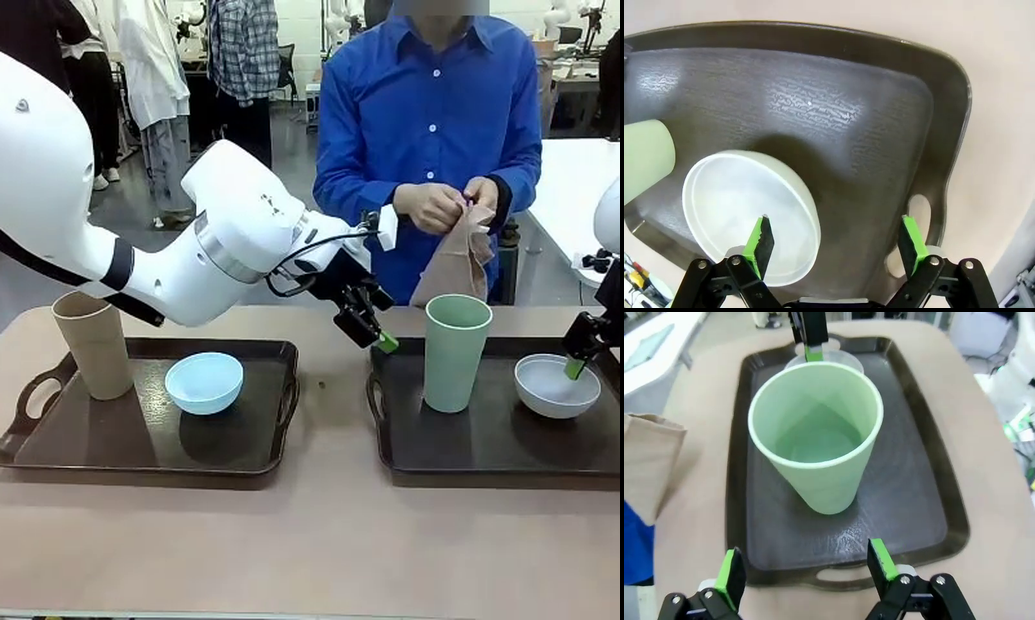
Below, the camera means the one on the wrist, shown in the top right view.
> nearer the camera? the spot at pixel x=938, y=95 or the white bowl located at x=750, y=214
spot at pixel x=938, y=95
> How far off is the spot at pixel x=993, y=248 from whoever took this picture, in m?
0.187
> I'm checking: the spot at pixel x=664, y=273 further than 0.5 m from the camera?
No.
